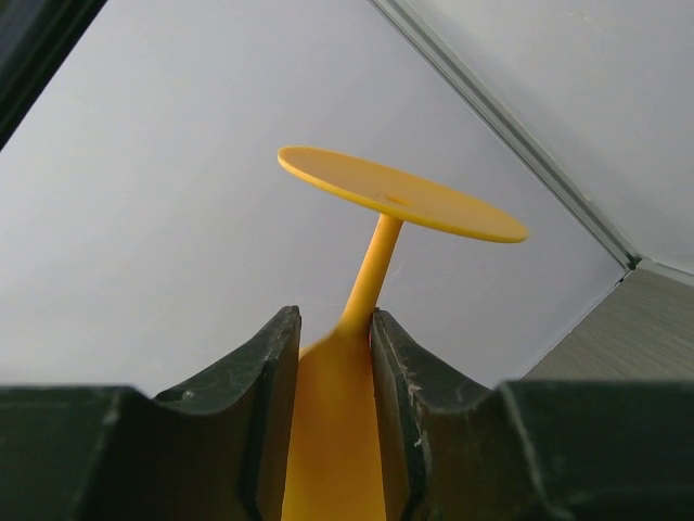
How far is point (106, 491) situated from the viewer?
1.34 inches

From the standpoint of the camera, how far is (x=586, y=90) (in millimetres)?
479

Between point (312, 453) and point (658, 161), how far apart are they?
540 mm

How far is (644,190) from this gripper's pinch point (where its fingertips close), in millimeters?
583

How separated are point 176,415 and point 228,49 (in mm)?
720

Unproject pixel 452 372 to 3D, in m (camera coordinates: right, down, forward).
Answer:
(0.023, 0.022, 0.088)

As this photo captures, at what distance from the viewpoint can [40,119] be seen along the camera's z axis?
665mm

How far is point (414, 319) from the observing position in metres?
0.798

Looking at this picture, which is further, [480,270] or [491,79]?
[480,270]

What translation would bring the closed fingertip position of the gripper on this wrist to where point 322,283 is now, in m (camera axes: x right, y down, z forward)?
(-0.031, 0.015, 0.613)

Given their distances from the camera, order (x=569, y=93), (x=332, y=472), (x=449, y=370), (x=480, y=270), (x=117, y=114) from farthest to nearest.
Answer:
1. (x=480, y=270)
2. (x=117, y=114)
3. (x=569, y=93)
4. (x=332, y=472)
5. (x=449, y=370)

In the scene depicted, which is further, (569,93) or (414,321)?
(414,321)

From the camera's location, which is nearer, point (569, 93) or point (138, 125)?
point (569, 93)

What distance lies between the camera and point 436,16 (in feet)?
1.986

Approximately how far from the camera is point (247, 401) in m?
0.072

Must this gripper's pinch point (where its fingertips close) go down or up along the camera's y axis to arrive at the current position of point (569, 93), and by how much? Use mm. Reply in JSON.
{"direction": "up", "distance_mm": 225}

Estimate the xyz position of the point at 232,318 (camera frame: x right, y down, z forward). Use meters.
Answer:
(-0.196, 0.096, 0.770)

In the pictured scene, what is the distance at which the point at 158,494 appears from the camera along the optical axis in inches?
1.71

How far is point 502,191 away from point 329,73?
1.163 feet

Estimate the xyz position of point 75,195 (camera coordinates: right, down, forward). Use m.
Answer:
(-0.440, -0.115, 0.699)

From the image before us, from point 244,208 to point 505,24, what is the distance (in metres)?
0.460

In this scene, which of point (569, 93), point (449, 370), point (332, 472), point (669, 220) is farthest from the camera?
point (669, 220)

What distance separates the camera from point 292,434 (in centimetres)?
12.8

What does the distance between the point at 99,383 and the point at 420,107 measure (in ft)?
2.499

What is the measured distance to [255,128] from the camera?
687 millimetres

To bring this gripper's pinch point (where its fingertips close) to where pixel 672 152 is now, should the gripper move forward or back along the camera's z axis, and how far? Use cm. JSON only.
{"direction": "forward", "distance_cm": 30.2}

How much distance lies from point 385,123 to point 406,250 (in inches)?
8.65
